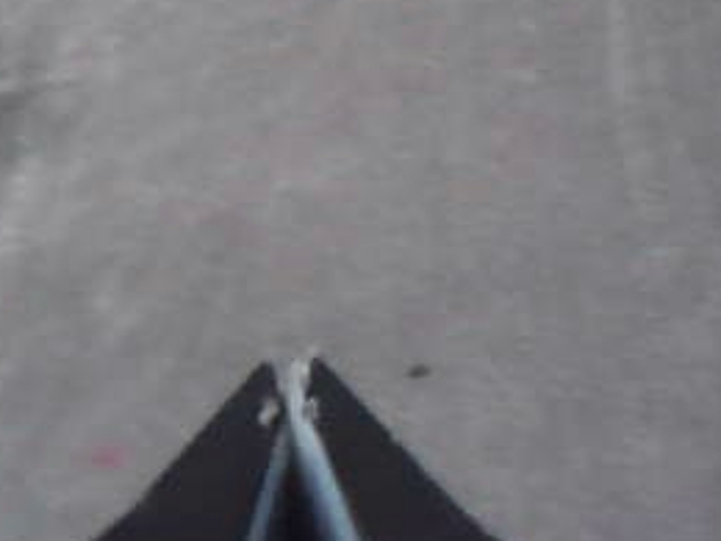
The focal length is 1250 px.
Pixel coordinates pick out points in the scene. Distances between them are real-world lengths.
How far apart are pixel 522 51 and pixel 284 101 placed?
89 mm

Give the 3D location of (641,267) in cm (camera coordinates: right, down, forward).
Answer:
(6.9, -0.1, 31.1)

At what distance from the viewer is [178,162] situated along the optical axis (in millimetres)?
437

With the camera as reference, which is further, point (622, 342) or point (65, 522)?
point (65, 522)

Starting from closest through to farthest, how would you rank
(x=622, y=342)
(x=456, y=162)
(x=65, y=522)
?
(x=622, y=342) → (x=65, y=522) → (x=456, y=162)

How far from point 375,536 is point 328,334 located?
0.804 feet

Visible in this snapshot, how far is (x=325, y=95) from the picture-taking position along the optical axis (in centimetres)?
43.2

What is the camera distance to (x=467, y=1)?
17.41 inches

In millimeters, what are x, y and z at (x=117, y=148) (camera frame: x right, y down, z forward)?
(-91, -45, 461)

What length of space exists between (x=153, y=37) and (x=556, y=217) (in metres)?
0.249

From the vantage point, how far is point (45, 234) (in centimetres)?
43.5

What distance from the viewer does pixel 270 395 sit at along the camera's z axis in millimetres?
121

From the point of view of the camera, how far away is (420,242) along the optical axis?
1.155 feet

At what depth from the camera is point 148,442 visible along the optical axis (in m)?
0.334

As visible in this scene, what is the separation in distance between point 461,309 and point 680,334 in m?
0.058

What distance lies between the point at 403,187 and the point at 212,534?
0.285m

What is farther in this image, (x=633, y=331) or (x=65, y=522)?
(x=65, y=522)

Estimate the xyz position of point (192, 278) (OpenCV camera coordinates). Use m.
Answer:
(-0.051, 0.003, 0.382)

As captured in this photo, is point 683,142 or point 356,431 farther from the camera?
point 683,142

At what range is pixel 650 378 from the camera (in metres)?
0.286

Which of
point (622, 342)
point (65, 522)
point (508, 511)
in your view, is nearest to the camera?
point (508, 511)

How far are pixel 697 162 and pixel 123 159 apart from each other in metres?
0.214

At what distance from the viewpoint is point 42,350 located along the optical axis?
0.384 meters
